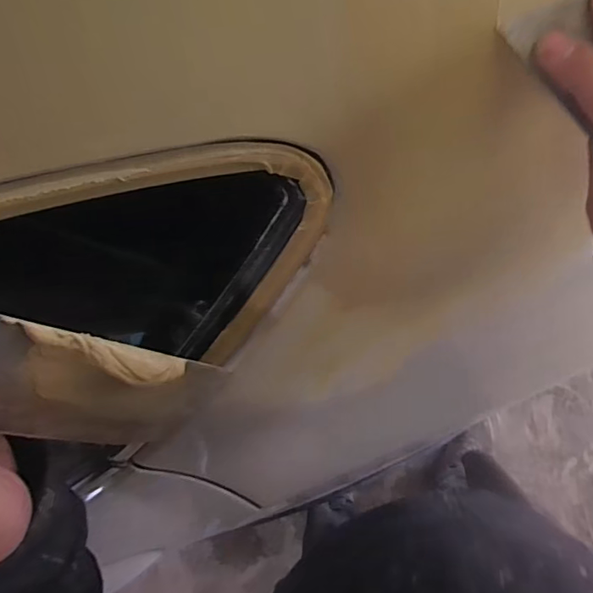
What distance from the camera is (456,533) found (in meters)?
0.444

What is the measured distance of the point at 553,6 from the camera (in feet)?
0.662

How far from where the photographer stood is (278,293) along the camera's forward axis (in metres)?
0.288

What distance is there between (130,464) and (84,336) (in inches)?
8.32

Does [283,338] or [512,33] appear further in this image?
[283,338]

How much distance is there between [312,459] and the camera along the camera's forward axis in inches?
18.95

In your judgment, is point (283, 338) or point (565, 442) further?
point (565, 442)

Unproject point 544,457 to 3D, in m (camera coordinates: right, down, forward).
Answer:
(0.715, 0.455, 1.496)

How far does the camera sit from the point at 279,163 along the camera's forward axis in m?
0.223

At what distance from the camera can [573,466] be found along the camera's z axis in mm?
1495

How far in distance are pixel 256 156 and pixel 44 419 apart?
0.165m

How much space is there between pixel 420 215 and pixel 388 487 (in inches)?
54.58

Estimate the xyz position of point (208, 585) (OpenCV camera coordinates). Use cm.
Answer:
(-24.0, 79.8, 153.6)

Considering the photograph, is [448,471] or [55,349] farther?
[448,471]

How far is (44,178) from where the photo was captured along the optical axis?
0.198m

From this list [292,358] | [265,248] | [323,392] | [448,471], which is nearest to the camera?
[265,248]

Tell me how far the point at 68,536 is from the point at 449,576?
10.23 inches

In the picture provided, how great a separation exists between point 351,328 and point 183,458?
179 millimetres

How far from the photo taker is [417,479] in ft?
5.129

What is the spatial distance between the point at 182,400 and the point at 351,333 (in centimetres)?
11.9

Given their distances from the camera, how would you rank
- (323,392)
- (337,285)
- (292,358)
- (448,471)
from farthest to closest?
(448,471) → (323,392) → (292,358) → (337,285)

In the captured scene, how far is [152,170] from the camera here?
207 millimetres

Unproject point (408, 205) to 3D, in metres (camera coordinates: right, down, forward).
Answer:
(0.060, -0.049, 0.268)
